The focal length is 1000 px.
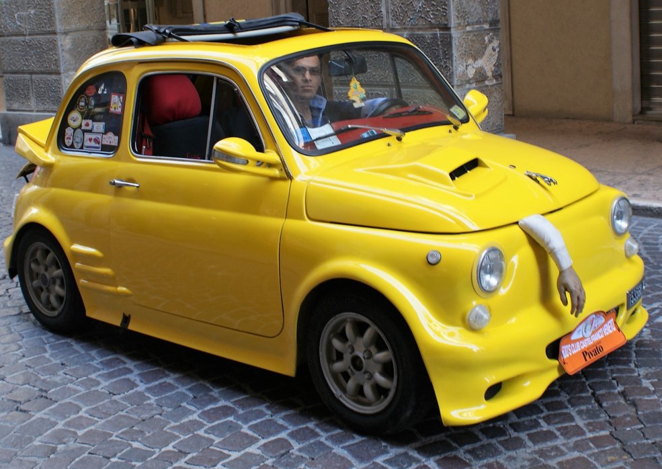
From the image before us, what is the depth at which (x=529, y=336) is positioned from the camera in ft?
13.6

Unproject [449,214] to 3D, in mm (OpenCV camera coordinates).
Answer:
(490, -82, 4134)

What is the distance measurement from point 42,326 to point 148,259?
143cm

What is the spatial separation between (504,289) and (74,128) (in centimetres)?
293

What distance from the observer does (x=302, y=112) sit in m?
4.82

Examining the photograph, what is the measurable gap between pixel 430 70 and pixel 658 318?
1876mm

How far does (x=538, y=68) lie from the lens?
12573 mm

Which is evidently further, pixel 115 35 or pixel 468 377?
pixel 115 35

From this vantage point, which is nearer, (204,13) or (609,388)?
(609,388)

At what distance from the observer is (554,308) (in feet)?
14.1

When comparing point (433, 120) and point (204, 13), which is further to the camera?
point (204, 13)

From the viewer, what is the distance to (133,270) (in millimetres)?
5353

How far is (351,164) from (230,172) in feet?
2.07

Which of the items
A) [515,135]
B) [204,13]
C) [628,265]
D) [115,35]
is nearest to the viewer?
[628,265]

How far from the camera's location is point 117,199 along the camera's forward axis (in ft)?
17.7

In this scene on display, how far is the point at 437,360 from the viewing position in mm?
4025

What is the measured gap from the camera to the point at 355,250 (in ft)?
14.1

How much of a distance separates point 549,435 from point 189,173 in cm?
215

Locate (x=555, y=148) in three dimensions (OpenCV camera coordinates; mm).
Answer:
(2349, -904, 10504)

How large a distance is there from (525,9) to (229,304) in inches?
345

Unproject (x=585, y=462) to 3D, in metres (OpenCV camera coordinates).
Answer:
(1.03, 0.92, 4.04)

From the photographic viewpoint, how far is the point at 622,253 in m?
4.77

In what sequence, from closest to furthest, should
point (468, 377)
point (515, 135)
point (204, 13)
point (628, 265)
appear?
point (468, 377)
point (628, 265)
point (515, 135)
point (204, 13)
